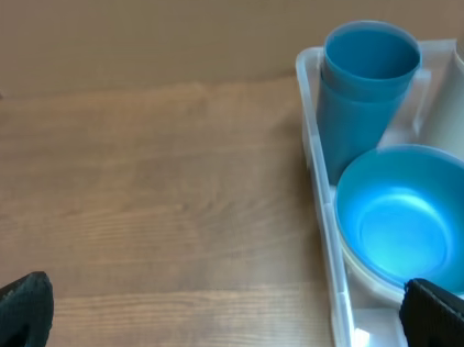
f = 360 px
(1) how much to nudge the hand left or right for the large blue bowl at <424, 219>
(in centimetres)
Solution: To line the gripper up with the large blue bowl, it needs to move 23.2 centimeters to the right.
(2) how much to nudge the hand left or right for the dark blue cup at <372, 64>
(in centimetres)
Solution: To line the gripper up with the dark blue cup at <372, 64>, it needs to move 15.0 centimeters to the right.
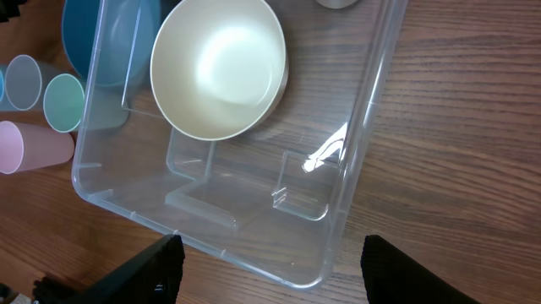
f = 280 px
(3) how much to nudge the hand left or right for the container at <250, 192>
(in centimetres)
Solution: To line the gripper up with the container at <250, 192>, it needs to move 2.5 centimeters to the left.
(4) how much to nudge the hand left or right for the white bowl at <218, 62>
(in centimetres)
Solution: To line the gripper up with the white bowl, it needs to move 6.9 centimeters to the left.
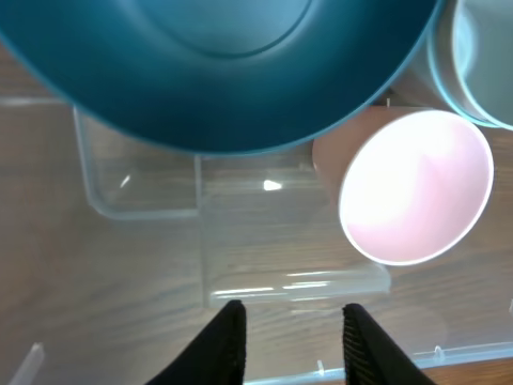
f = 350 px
(5) how much to nudge the hand left or right for the large blue bowl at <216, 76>
(in centimetres)
Solution: To line the gripper up with the large blue bowl, it needs to move 4.3 centimeters to the left.
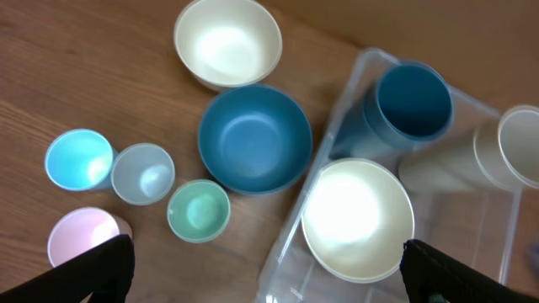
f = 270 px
(6) how much to nudge the hand left or right for the pale blue cup at <81, 152>
(in centimetres)
Solution: To line the gripper up with the pale blue cup at <81, 152>, it needs to move 26.7 centimeters to the left.
